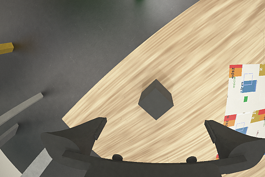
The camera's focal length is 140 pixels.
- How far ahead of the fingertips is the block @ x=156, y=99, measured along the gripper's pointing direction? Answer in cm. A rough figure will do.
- ~5 cm.
